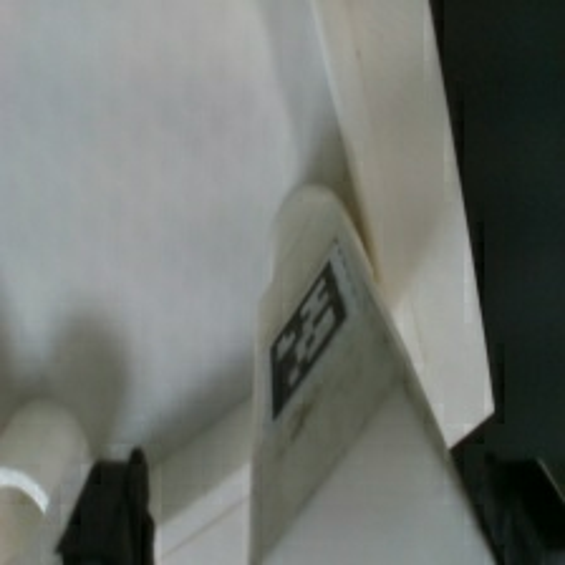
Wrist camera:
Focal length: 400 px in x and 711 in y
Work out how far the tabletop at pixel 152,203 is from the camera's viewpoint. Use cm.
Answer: 14.4 centimetres
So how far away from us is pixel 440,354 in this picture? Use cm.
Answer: 13.3 centimetres
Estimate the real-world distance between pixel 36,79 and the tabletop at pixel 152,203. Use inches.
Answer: 1.7 inches
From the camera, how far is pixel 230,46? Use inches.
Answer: 5.3 inches
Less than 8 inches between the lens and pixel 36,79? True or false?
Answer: true
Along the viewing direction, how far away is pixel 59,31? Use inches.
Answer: 5.2 inches
